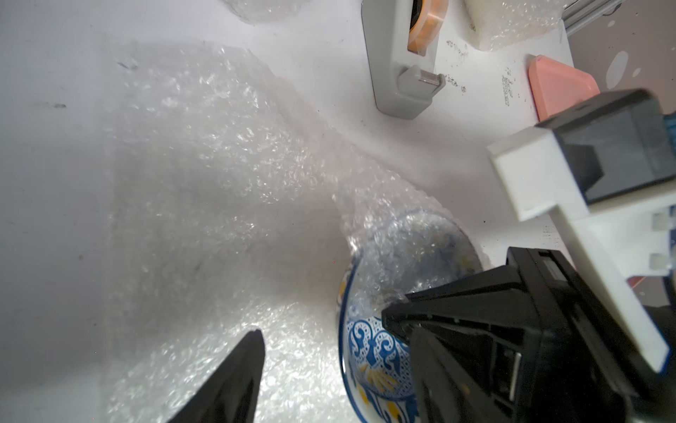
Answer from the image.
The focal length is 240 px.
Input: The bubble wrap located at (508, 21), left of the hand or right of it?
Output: The bubble wrap located at (508, 21)? right.
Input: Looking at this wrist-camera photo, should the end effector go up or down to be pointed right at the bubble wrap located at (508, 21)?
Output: Looks like up.
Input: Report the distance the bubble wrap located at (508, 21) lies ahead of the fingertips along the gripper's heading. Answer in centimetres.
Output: Looks like 25.5 cm.
